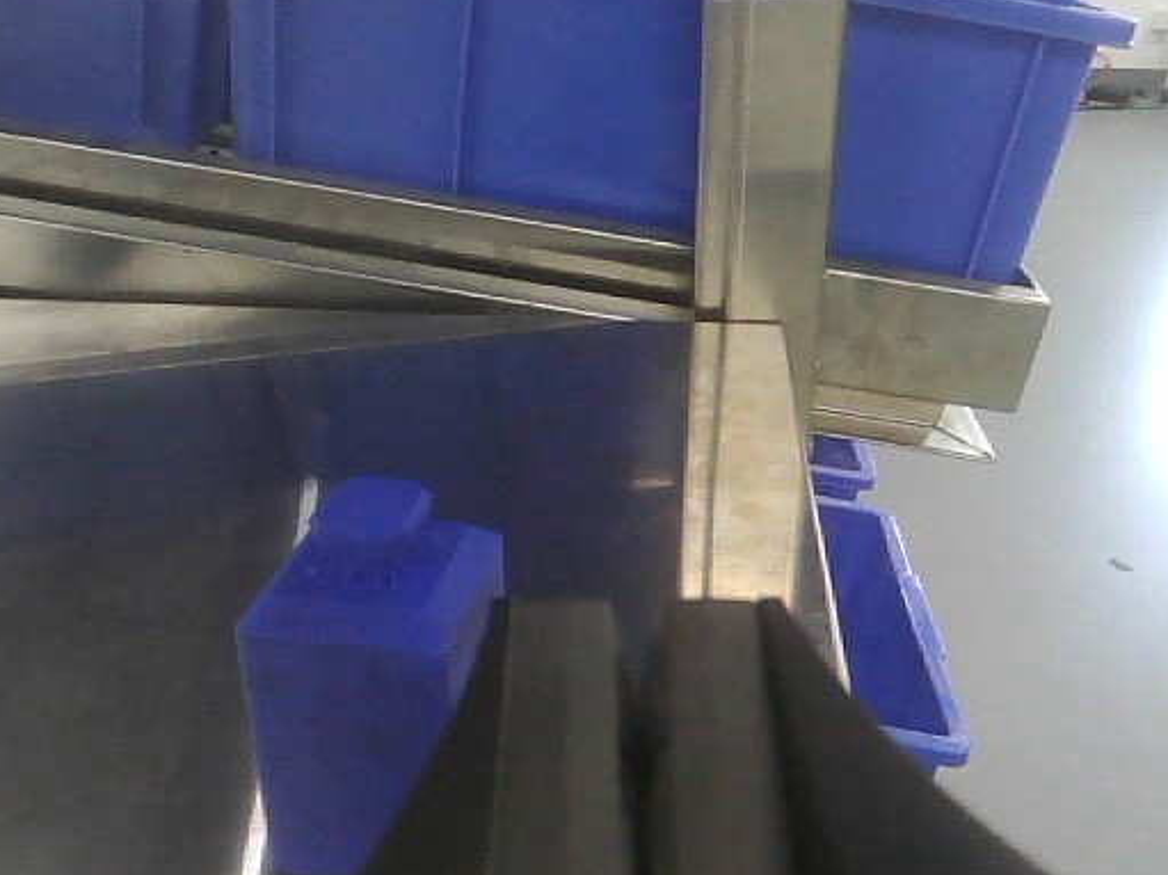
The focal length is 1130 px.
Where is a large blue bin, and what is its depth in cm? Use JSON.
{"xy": [362, 636], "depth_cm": 22.4}
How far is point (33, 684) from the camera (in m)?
0.312
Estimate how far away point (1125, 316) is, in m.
2.645
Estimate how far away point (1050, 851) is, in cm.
126.3
